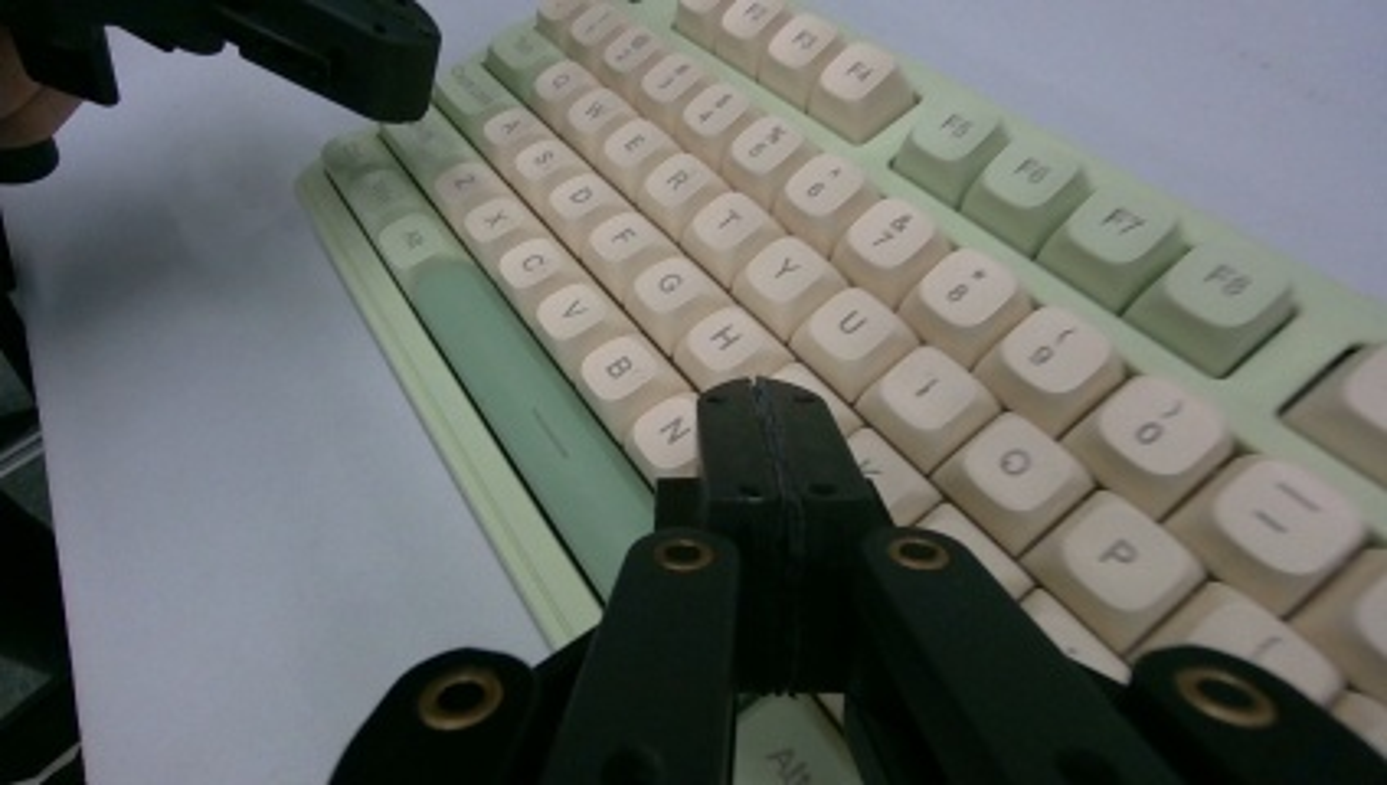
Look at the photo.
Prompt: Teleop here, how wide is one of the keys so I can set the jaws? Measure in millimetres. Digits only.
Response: 16

